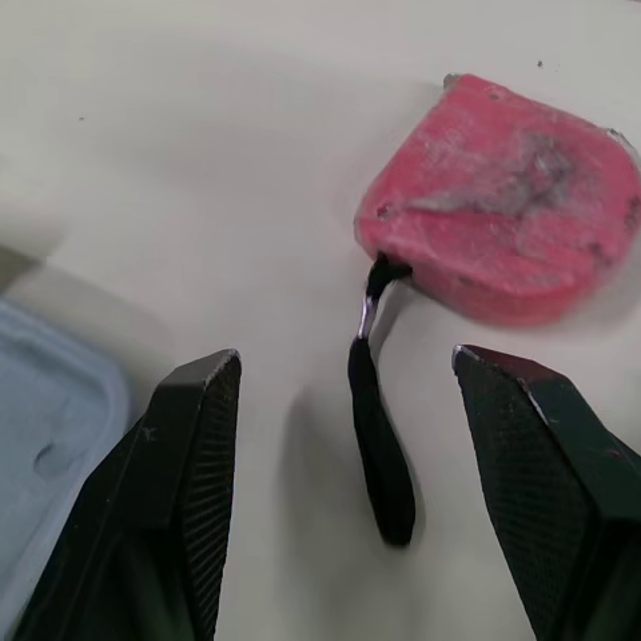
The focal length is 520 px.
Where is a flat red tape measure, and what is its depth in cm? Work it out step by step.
Position in the image: (504, 200)
Endpoints: (406, 140), (608, 269)
Size in the image = √((608 - 406)² + (269 - 140)²) = 240 px
Physical size ≈ 5.7 cm
Distance from the camera = focal length × physical size / size in the image = 520 × 5.7 / 240 = 12.3 cm
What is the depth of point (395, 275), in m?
0.124
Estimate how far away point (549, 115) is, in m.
0.132
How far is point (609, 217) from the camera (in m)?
0.118
